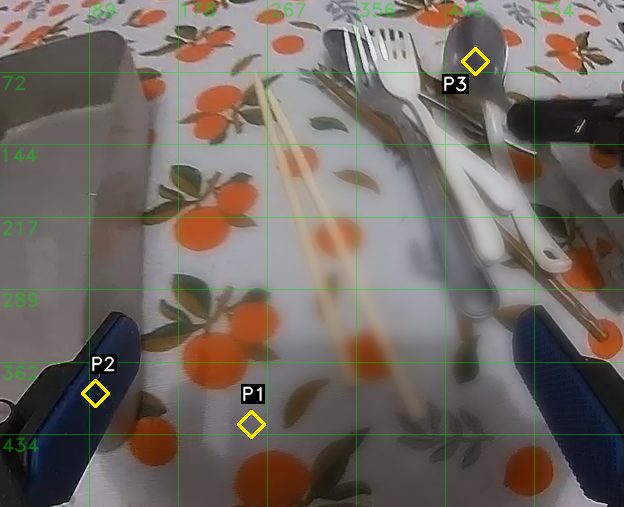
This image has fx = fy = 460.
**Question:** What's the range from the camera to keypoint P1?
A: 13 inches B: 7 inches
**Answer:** B

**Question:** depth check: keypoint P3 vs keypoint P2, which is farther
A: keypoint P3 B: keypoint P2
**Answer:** A

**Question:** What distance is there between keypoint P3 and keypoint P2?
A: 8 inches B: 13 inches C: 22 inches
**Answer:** A

